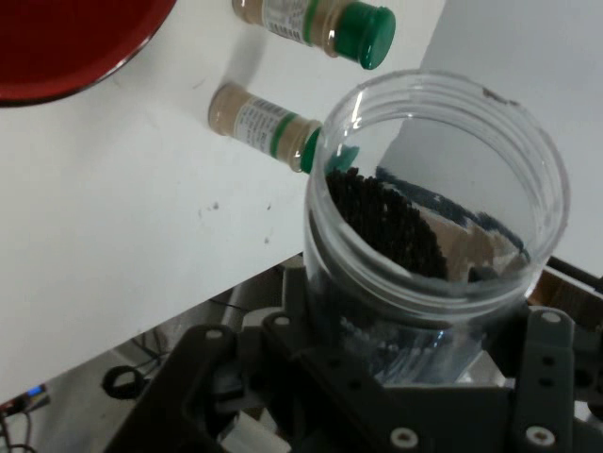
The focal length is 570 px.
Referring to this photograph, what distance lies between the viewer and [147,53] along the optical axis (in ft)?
1.06

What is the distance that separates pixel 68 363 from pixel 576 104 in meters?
0.82

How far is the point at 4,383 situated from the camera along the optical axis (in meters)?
0.35

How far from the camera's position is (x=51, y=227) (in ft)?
1.06

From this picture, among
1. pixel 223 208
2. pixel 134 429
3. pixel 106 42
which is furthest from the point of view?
pixel 223 208

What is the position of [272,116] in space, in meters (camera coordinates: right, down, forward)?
(-0.020, -0.073, 0.382)

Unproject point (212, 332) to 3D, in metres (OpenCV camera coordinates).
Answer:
(-0.022, 0.026, 0.142)

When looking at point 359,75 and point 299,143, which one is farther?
point 359,75

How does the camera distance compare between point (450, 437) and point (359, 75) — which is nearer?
point (450, 437)

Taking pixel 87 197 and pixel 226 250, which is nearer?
pixel 87 197

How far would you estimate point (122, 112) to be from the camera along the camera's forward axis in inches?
12.92

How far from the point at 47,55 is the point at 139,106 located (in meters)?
0.13

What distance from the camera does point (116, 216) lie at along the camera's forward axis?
0.36 metres

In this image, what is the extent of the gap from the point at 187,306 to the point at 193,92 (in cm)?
20.8

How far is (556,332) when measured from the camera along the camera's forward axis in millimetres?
137

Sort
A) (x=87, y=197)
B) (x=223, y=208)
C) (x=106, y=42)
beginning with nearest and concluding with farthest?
1. (x=106, y=42)
2. (x=87, y=197)
3. (x=223, y=208)

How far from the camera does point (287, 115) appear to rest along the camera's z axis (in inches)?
15.08

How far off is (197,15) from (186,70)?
33 mm

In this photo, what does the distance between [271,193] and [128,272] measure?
0.18 m

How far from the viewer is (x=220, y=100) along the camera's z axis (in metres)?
0.39

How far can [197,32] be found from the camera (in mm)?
352

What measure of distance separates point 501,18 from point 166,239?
70.8 cm

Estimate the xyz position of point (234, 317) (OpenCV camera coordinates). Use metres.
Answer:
(-0.165, 0.221, 1.375)
